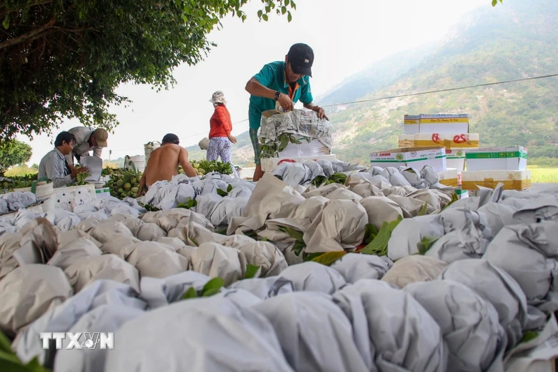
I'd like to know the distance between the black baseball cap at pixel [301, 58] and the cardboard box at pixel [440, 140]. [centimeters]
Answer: About 133 centimeters
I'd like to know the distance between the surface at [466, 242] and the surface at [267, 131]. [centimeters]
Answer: About 170 centimeters
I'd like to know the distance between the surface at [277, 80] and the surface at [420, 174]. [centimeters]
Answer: About 121 centimeters
